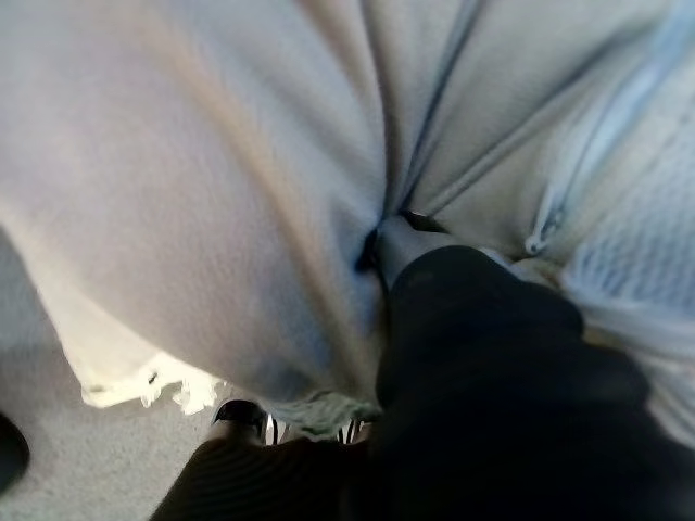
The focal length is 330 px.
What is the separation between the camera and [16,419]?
0.861 feet

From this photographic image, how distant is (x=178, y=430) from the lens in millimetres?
292

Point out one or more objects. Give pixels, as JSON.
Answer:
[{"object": "fabric", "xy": [194, 164]}]

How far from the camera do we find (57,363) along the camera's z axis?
10.81 inches
